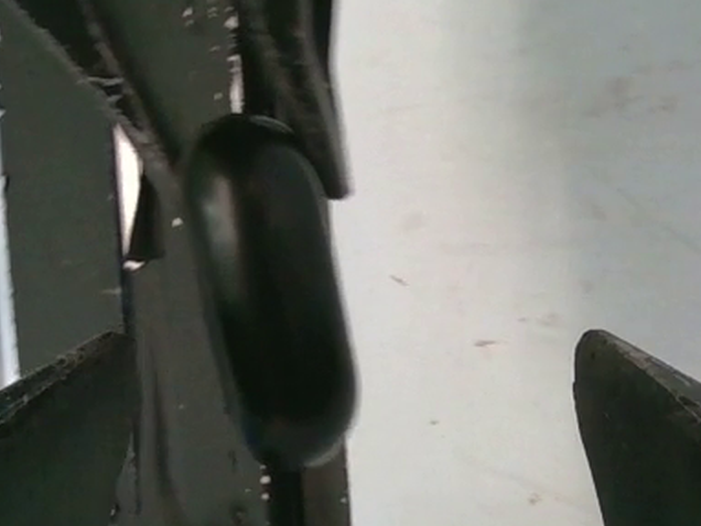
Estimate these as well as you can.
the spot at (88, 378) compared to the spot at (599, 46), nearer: the spot at (88, 378)
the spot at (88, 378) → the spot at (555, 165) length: 19.5 cm
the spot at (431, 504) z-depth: 29.9 cm
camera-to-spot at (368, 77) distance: 29.6 cm
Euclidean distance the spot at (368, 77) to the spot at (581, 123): 8.0 cm
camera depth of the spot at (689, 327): 26.4 cm
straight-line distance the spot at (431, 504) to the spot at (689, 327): 11.4 cm
